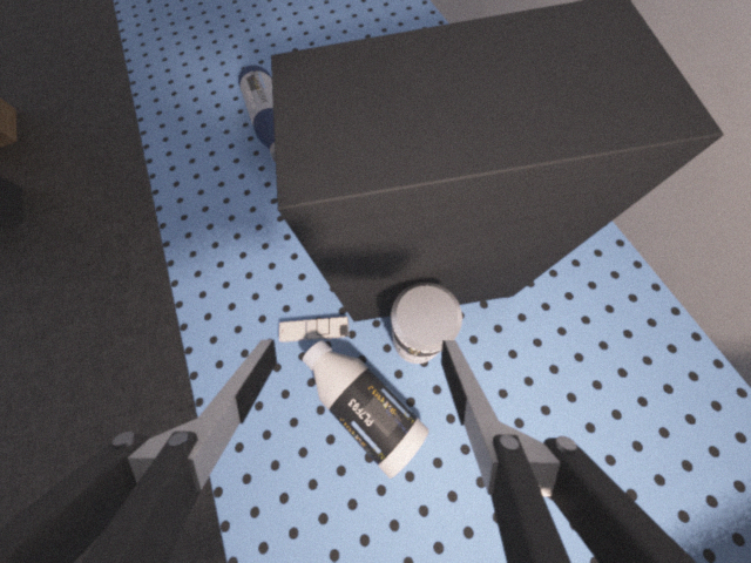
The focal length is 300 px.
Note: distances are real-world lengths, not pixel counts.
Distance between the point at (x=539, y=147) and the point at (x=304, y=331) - 29.2cm
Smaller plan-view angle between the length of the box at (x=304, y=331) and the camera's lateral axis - 4 deg
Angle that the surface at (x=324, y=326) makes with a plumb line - 90 deg
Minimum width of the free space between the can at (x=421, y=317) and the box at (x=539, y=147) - 0.6cm
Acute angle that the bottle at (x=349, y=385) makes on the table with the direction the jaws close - 44 deg
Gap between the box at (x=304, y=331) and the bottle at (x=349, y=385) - 1.2cm
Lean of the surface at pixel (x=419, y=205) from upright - 0 deg
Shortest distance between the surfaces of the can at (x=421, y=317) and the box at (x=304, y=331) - 5.2cm
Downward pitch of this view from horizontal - 70 deg
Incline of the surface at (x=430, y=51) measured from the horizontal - 0 deg
